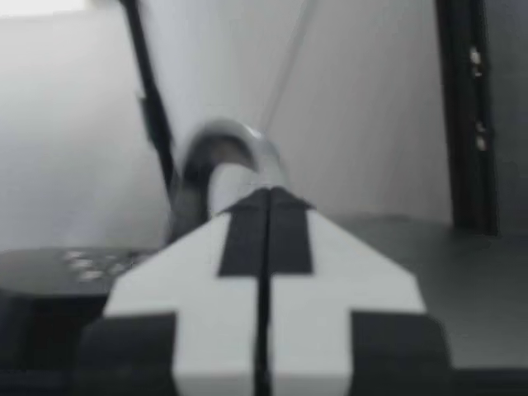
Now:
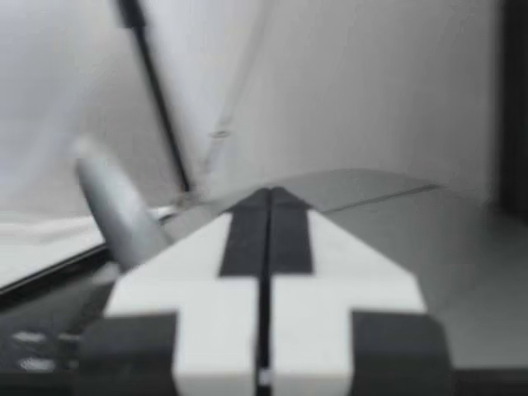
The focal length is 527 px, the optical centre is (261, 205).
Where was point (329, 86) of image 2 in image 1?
[317, 168]
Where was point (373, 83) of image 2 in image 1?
[351, 157]
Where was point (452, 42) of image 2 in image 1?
[406, 109]
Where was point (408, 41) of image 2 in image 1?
[374, 115]
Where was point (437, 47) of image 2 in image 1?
[396, 115]
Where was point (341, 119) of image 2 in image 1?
[329, 195]
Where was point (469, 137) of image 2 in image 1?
[431, 185]
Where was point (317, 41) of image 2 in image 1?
[304, 132]
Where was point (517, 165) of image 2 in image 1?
[462, 185]
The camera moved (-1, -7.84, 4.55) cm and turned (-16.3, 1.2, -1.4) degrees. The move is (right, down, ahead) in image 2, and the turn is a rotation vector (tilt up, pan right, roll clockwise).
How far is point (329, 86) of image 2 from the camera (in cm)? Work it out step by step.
Match in image 1: (317, 168)
Lens distortion: small
Without the rotation = (317, 168) rotated by (16.3, -1.2, 1.4) degrees = (312, 12)
Parallax in y = 12 − 86 = -74 px
Pixels from centre = 12 − 205 = -193 px
Depth = (focal length × move down − pixels from centre × move ahead) / parallax = (527 × (-7.84) − (-193) × 4.55) / (-74) = (-4131.68 − (-878.15)) / (-74) = -3253.53 / (-74) = 44.0 cm
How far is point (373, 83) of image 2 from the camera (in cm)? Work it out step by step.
Match in image 1: (351, 157)
Lens distortion: small
Without the rotation = (351, 157) rotated by (16.3, -1.2, 1.4) degrees = (349, 0)
Parallax in y = 0 − 83 = -83 px
Pixels from centre = 0 − 205 = -205 px
Depth = (focal length × move down − pixels from centre × move ahead) / parallax = (527 × (-7.84) − (-205) × 4.55) / (-83) = (-4131.68 − (-932.75)) / (-83) = -3198.93 / (-83) = 38.5 cm
